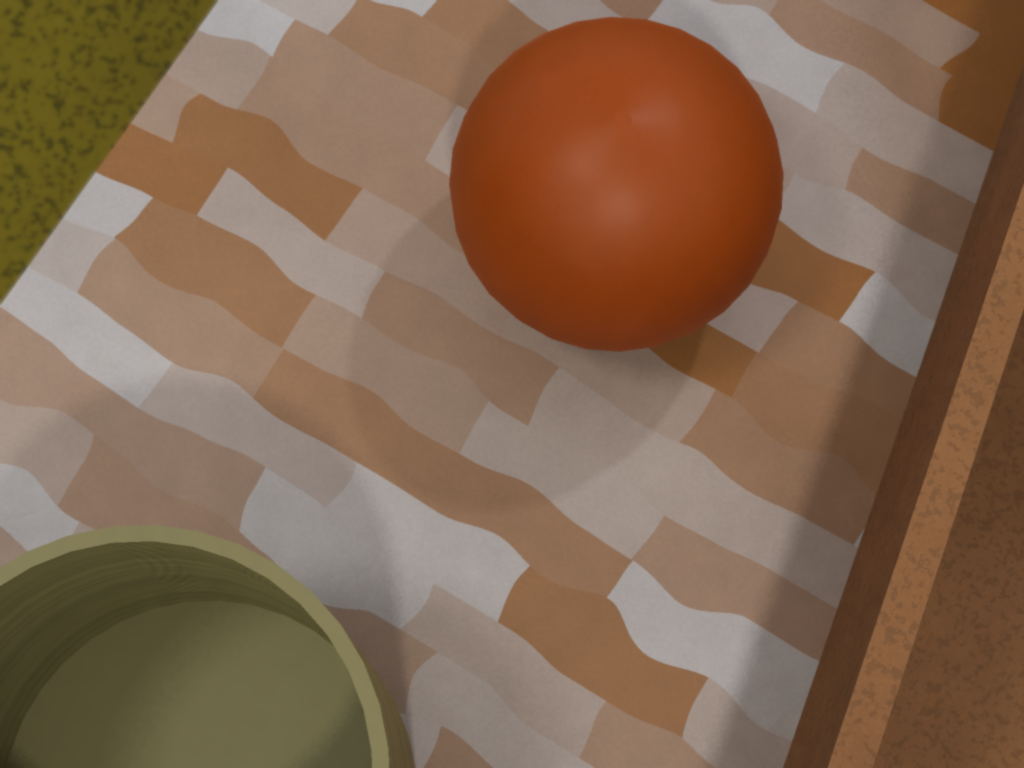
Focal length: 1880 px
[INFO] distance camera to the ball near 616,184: 36.7 cm
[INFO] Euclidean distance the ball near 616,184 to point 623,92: 1.9 cm
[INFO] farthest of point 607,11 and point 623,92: Point 607,11
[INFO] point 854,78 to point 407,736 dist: 18.6 cm
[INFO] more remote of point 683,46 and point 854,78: Point 854,78
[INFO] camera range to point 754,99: 38.8 cm
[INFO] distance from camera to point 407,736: 40.2 cm
